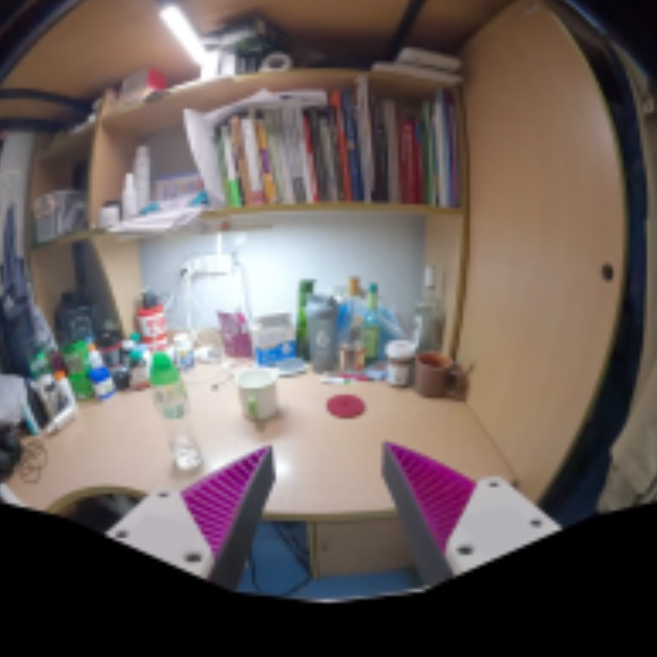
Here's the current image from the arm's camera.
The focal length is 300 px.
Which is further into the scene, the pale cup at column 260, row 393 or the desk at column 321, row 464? The pale cup
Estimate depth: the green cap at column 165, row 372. Roughly 16.8 inches
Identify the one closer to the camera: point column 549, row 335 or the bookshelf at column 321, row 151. Point column 549, row 335
